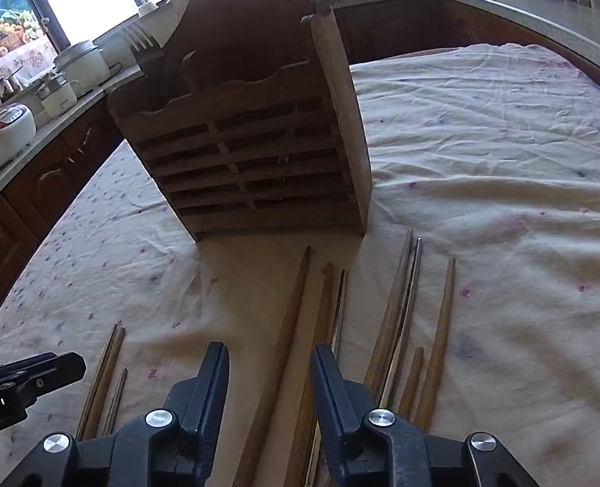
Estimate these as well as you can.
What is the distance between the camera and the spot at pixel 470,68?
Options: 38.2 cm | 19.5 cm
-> 38.2 cm
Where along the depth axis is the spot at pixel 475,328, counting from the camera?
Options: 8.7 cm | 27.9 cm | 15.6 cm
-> 15.6 cm
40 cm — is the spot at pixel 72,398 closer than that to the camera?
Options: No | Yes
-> Yes
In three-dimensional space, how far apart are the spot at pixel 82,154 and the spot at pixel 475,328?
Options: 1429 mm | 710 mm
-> 1429 mm
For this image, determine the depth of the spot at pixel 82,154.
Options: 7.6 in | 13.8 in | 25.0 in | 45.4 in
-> 45.4 in
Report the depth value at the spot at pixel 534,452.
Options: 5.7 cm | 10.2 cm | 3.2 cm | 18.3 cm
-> 10.2 cm
